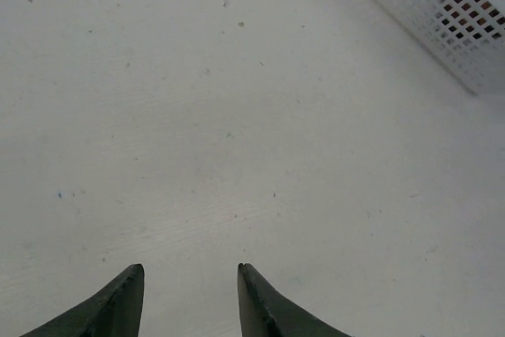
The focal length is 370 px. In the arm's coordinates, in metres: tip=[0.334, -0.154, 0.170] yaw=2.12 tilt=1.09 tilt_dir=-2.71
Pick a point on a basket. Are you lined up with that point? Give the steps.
Basket: pixel (455, 17)
Where the gripper would land if lowered straight down: (157, 281)
Offset right in the image ≈ 0.291 m
Offset up in the image ≈ 0.265 m
Image right, in the arm's axes = (cos(yaw), sin(yaw)) = (cos(2.12), sin(2.12)) = (-0.522, 0.853)
Image up, in the arm's axes = (-sin(yaw), cos(yaw)) = (-0.853, -0.522)
Move = offset right × image right + offset up × image up = 0.291 × (-0.522, 0.853) + 0.265 × (-0.853, -0.522) = (-0.378, 0.110) m
Goal = tip + move = (0.334, -0.154) + (-0.378, 0.110) = (-0.044, -0.044) m
Distance to move = √((-0.378)² + 0.110²) = 0.394 m
Lined up (within 0.02 m)? 0.394 ≥ 0.02, so no
